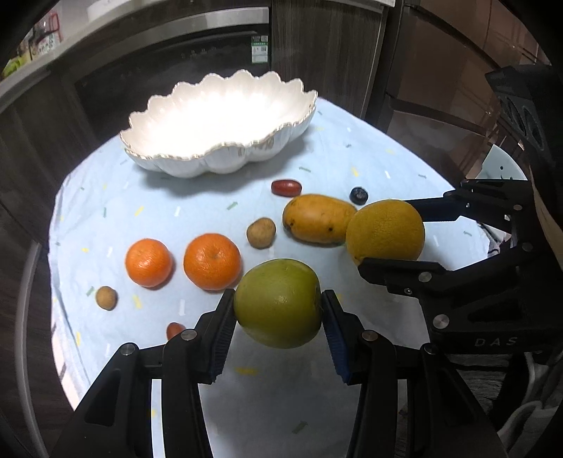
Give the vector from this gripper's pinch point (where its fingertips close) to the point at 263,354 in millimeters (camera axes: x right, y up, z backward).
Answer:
(-11, -52, -19)

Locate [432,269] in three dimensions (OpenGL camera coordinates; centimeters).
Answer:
(7.6, -1.4, -8.6)

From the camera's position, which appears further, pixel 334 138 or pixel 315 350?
pixel 334 138

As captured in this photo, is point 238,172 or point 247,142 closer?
point 238,172

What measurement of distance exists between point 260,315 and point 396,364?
6.0 centimetres

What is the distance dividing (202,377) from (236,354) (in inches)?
3.77

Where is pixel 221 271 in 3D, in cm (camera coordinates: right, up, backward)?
(-4.2, -2.3, -15.7)

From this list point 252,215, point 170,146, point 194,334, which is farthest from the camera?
point 170,146

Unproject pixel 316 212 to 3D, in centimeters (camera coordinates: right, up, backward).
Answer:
(3.3, 2.3, -18.3)

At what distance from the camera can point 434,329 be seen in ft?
0.207

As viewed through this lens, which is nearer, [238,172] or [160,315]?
[160,315]

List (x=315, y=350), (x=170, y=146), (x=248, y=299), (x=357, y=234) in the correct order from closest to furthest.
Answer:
1. (x=248, y=299)
2. (x=357, y=234)
3. (x=315, y=350)
4. (x=170, y=146)

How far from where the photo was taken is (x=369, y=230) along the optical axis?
0.407 feet

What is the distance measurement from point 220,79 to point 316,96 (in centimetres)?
20.6

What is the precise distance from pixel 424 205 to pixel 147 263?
0.226 metres

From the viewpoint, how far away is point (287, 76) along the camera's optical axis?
482 millimetres

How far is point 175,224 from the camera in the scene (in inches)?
8.44

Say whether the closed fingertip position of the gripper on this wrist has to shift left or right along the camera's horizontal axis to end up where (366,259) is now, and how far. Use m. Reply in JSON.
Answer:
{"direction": "right", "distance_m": 0.054}

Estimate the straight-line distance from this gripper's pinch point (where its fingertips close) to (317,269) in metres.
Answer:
0.070

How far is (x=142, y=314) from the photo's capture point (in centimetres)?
16.1

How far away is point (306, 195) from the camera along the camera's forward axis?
196mm

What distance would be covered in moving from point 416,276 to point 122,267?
25.1 centimetres

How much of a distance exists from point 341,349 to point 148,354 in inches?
3.06

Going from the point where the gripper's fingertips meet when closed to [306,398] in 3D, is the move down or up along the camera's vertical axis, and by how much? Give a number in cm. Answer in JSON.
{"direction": "down", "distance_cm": 8.4}

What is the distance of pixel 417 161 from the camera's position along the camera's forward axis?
0.908 ft

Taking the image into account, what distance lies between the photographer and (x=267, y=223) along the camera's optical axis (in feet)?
0.625

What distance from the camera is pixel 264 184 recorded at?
246 mm
